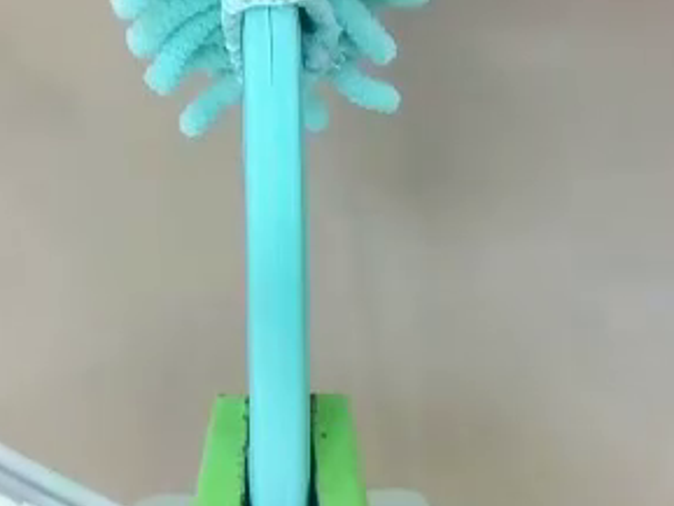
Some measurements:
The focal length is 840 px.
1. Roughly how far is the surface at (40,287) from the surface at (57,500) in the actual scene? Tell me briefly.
Somewhere around 22.7 cm.
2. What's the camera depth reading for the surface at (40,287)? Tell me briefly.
Maybe 48.6 cm.
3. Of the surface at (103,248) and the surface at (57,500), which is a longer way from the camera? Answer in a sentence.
That would be the surface at (57,500).
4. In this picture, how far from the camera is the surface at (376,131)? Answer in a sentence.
The camera is 45.6 cm from the surface at (376,131).
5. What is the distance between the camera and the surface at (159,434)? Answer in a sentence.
The camera is 46.8 cm from the surface at (159,434).
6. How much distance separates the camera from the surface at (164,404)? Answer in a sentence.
The depth is 46.9 cm.
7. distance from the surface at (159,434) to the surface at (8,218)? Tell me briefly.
Close to 16.4 cm.
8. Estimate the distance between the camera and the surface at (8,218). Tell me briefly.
Depth: 49.2 cm.
